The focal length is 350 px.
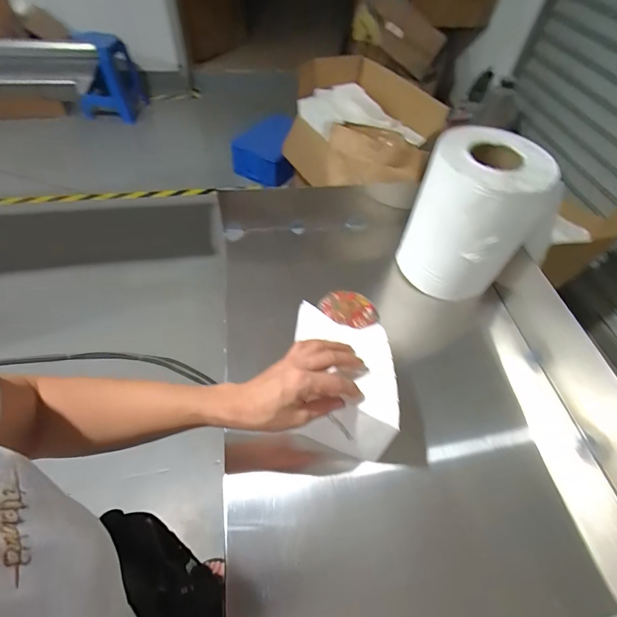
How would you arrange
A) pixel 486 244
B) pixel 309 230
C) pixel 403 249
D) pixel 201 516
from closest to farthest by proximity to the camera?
pixel 486 244 < pixel 403 249 < pixel 309 230 < pixel 201 516

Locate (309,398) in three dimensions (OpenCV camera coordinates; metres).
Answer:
(0.001, 0.098, 0.383)

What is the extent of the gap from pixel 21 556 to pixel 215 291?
182.7 centimetres

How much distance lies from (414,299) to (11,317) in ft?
6.390

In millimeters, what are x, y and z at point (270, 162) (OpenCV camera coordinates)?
(-243, -931, 2258)

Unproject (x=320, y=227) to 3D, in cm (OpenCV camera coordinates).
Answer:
(2.5, -17.1, 74.8)

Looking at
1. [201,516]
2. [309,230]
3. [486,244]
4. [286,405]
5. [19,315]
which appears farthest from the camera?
[19,315]

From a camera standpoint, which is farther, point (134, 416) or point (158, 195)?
point (158, 195)

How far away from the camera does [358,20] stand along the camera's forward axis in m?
2.075

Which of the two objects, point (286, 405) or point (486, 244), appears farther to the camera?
point (486, 244)

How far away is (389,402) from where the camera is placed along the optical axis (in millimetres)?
396

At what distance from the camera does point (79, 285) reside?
5.997 ft

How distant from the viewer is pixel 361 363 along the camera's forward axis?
41.5 cm

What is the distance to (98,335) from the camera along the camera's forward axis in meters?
1.905

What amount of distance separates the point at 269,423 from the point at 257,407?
20 millimetres

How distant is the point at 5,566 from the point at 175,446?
1.231 m

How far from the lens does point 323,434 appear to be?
456 millimetres

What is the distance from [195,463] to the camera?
1298 millimetres

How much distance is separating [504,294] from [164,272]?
1.697 metres

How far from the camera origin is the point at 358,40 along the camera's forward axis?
2.090m

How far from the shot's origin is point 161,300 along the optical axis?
193.0 cm

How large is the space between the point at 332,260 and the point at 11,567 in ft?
2.439

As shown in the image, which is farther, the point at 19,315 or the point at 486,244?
the point at 19,315
